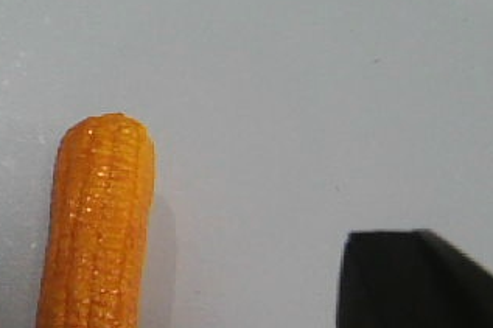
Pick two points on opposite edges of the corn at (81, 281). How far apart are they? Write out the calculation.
True size ≈ 3.8 cm
Endpoints: (42, 277), (138, 288)
Apparent size = √((138 − 42)² + (288 − 277)²) = 97 px
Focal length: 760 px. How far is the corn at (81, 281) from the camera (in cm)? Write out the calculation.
Depth = focal length × true size ÷ apparent size = 760 × 3.8 ÷ 97 = 29.8 cm
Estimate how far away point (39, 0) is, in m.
0.436
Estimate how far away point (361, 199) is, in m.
0.364
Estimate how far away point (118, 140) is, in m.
0.330
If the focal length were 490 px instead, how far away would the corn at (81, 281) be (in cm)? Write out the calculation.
Depth = focal length × true size ÷ apparent size = 490 × 3.8 ÷ 97 = 19.2 cm
